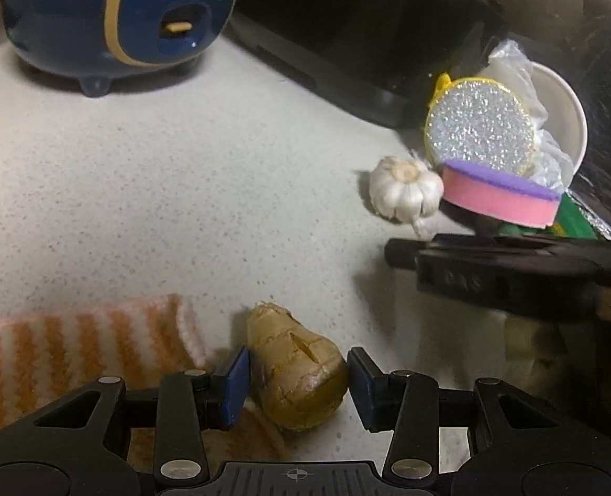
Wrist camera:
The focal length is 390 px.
Query: Would you say the surface at column 168, row 75 or the orange striped cloth located at column 7, row 366 is farther from the camera? Answer in a sentence.
Result: Of the pair the surface at column 168, row 75 and the orange striped cloth located at column 7, row 366, the one farther out is the surface at column 168, row 75.
Query: How far from the camera would you say the surface at column 392, row 363 is? (Unit: centimeters) Answer in a sentence.
Result: From where the picture was taken, the surface at column 392, row 363 is about 20.3 cm away.
Query: Say how much deeper the surface at column 529, row 47 sits than the surface at column 435, row 203. (Unit: centimeters) Answer in a sentence.
Result: From the camera, the surface at column 529, row 47 is more distant than the surface at column 435, row 203 by 21.8 cm.
Query: Straight-line distance, the orange striped cloth located at column 7, row 366 to the surface at column 529, row 47? (Unit: centimeters) Answer in a sentence.
Result: A string stretched from the orange striped cloth located at column 7, row 366 to the surface at column 529, row 47 would measure 71.8 cm.
Query: how far between the surface at column 324, row 23 and the surface at column 225, row 203
(Unit: centimeters) Answer in a sentence.
Result: The distance separating the surface at column 324, row 23 and the surface at column 225, row 203 is roughly 22.6 cm.
